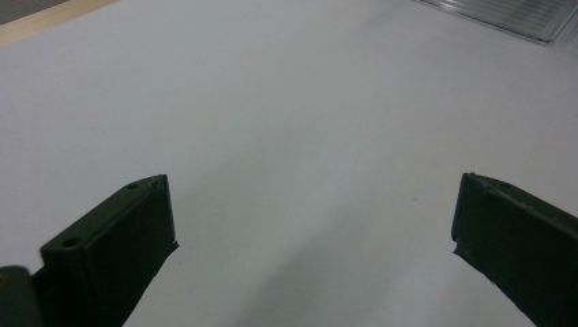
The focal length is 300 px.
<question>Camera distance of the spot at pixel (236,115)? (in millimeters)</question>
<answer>219</answer>
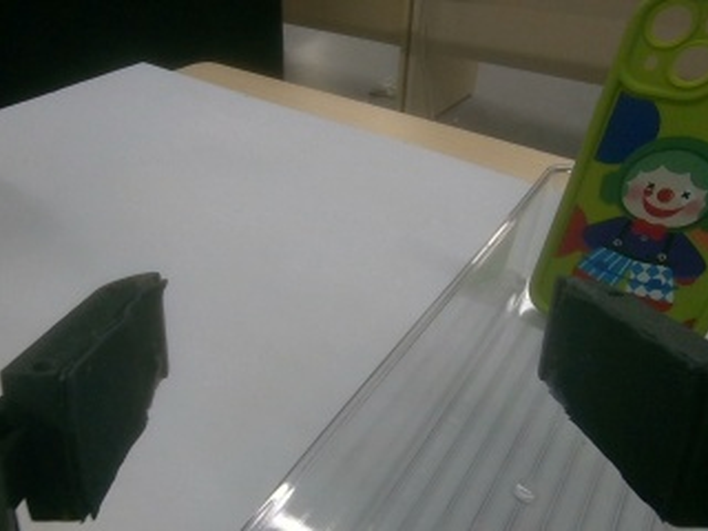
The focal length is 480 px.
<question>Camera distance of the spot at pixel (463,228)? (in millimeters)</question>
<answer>336</answer>
